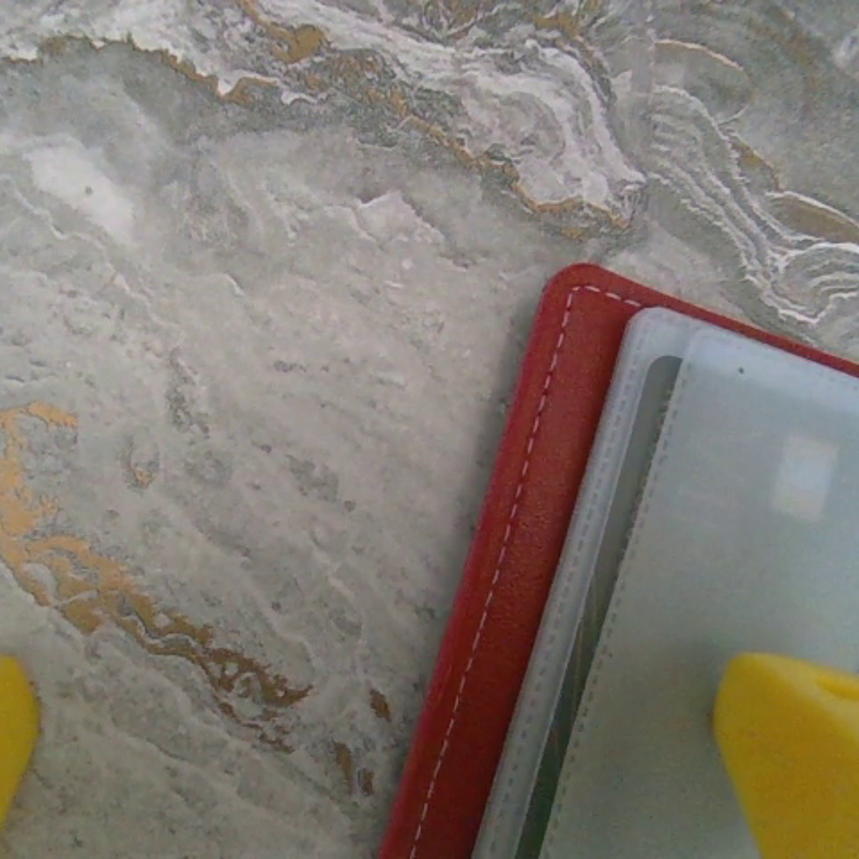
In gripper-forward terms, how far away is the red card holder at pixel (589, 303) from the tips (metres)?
0.028 metres
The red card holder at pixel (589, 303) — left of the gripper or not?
no
